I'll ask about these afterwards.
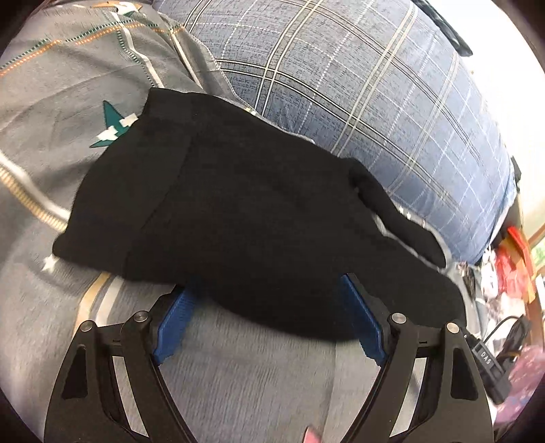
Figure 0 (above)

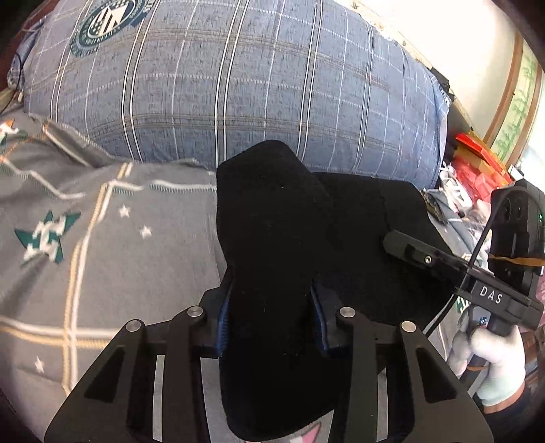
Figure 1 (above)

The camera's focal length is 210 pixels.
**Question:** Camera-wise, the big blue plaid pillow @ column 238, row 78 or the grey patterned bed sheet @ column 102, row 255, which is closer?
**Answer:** The grey patterned bed sheet.

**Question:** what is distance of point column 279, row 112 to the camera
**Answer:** 33.8 centimetres.

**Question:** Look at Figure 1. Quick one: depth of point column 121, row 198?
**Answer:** 22.5 centimetres.

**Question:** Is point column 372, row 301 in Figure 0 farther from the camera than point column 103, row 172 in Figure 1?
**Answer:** No.

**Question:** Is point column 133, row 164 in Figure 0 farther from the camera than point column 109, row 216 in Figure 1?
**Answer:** No.

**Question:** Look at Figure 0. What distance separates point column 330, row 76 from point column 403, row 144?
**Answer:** 18.8 centimetres.

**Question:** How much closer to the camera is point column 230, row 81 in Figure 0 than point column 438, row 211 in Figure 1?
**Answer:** 19.8 centimetres.

